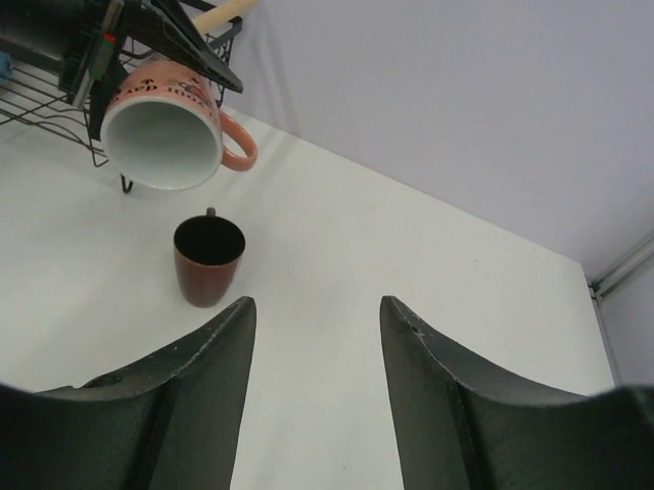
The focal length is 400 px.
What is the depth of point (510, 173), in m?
0.645
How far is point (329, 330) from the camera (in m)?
0.453
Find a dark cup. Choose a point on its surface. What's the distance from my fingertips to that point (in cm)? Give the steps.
Where the fingertips would meet: pixel (316, 302), depth ≈ 14.9 cm
Dark cup: pixel (209, 244), depth ≈ 41.4 cm
Forward = object depth - fingertip depth = 41.4 - 14.9 = 26.5 cm
Right of the fingertips ≈ -11.7 cm
Down from the fingertips ≈ -2.4 cm
Total distance = √(forward² + right² + down²) = √(26.5² + (-11.7)² + (-2.4)²) = 29.1 cm
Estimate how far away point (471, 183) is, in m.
0.675
